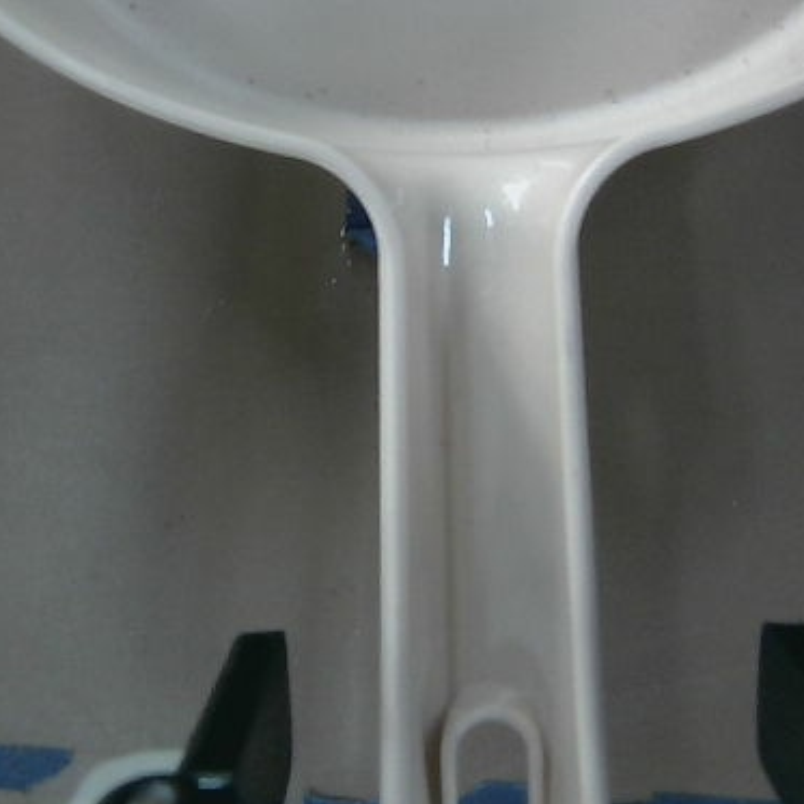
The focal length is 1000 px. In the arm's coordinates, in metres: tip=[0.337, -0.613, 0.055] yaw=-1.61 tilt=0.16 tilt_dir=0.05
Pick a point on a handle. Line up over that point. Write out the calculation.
Handle: pixel (490, 626)
Where the gripper would land: (517, 669)
Gap right in the image ≈ -0.004 m
Gap up in the image ≈ 0.009 m
Image right, in the arm's axes = (cos(yaw), sin(yaw)) = (cos(-1.61), sin(-1.61)) = (-0.039, -0.999)
Image up, in the arm's axes = (-sin(yaw), cos(yaw)) = (0.999, -0.039)
Move = gap right · image right + gap up · image up = -0.004 · (-0.039, -0.999) + 0.009 · (0.999, -0.039) = (0.009, 0.004) m
Target = tip + move = (0.337, -0.613) + (0.009, 0.004) = (0.346, -0.609) m
Length of the move = √(0.009² + 0.004²) = 0.010 m
Lined up already (within 0.02 m)? 0.010 < 0.02, so yes
